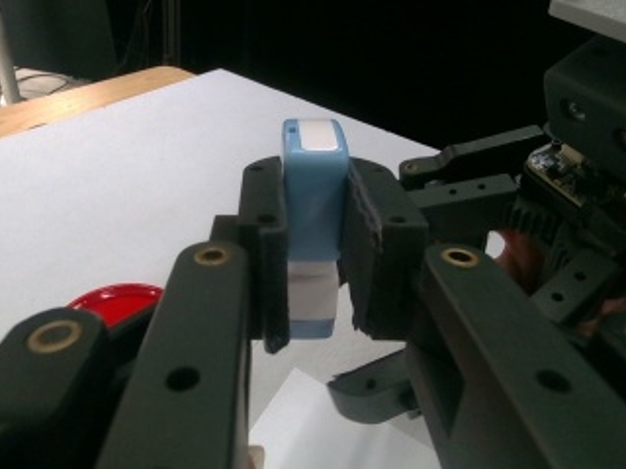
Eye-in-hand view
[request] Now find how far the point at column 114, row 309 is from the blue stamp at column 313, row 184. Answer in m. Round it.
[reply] ~0.16 meters
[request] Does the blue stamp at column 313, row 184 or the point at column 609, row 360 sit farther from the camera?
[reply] The blue stamp at column 313, row 184
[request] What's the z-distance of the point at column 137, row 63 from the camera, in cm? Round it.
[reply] ~148 centimeters
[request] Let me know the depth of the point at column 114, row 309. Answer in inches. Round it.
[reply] ~9 inches
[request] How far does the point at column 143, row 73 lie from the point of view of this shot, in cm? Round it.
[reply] ~57 centimeters
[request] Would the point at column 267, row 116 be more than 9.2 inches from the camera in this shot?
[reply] Yes
